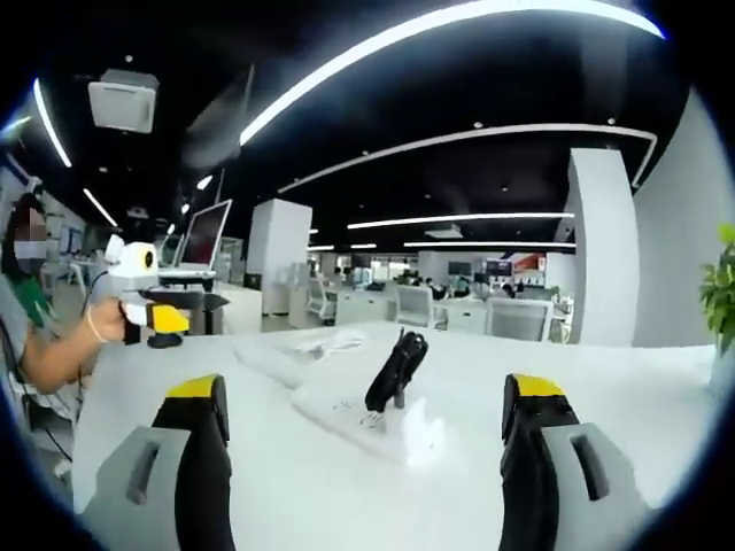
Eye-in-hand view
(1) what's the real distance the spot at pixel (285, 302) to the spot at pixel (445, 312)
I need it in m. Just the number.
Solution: 3.04
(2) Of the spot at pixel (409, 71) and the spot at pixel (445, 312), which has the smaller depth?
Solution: spot at pixel (409, 71)
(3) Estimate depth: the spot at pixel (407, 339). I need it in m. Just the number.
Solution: 0.23
